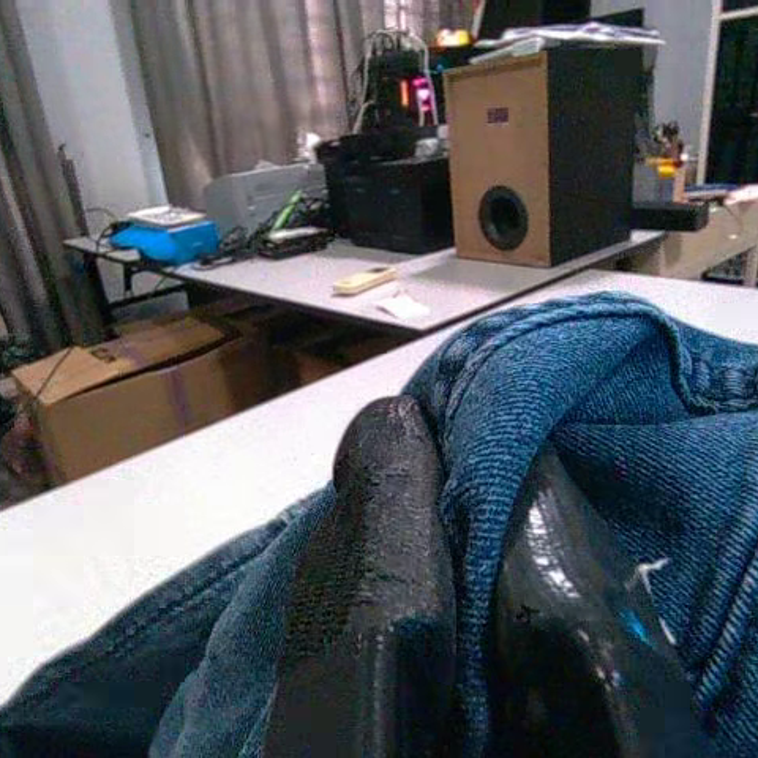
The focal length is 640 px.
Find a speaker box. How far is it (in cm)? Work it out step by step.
Pixel: (542, 125)
Edge pixels: (544, 51), (544, 266)
Size in pixels = 266 - 51 = 215 px
Actual size ≈ 31.5 cm
Distance from the camera = focal length * actual size / size in pixels = 640 * 31.5 / 215 = 93.8 cm
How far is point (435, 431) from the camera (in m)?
0.085
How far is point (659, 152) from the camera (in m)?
1.260
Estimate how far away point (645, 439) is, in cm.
8.6
